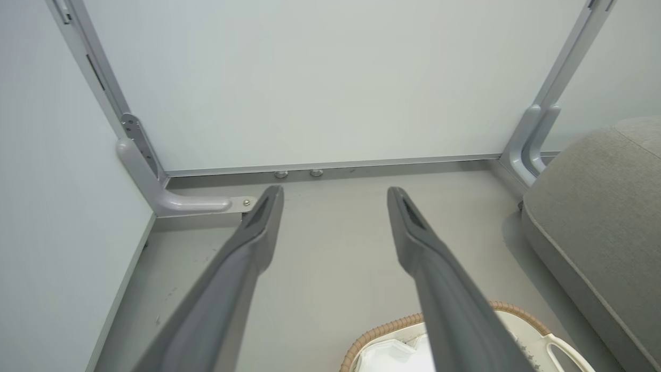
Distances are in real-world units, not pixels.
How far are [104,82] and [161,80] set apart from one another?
10.0cm

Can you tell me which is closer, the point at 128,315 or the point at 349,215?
the point at 128,315

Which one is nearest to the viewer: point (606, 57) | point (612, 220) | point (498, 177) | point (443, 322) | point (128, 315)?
point (443, 322)

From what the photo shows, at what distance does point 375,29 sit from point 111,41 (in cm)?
47.3

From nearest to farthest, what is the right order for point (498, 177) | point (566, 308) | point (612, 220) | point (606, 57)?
1. point (612, 220)
2. point (566, 308)
3. point (606, 57)
4. point (498, 177)

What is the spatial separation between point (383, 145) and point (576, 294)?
1.611ft

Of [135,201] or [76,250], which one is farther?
[135,201]

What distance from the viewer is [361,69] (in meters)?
0.534

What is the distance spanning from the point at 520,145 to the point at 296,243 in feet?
2.233

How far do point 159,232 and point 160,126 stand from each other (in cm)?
24.5

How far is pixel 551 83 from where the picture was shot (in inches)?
24.91

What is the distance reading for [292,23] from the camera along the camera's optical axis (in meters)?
0.456

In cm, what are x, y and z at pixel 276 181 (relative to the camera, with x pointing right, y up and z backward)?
(-15.3, 1.5, -74.6)

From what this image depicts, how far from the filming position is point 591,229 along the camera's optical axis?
42.0 cm

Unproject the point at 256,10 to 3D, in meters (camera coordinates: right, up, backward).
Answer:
(-0.126, 0.302, -0.433)

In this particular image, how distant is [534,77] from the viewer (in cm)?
60.9

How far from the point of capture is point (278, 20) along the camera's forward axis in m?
0.448

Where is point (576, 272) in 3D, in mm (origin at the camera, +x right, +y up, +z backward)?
(441, -156, -454)

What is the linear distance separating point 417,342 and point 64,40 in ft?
2.057

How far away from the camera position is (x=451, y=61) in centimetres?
55.1

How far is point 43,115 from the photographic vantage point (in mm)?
288

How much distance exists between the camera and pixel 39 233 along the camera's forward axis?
0.279 metres

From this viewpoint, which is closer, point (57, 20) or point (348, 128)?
point (57, 20)
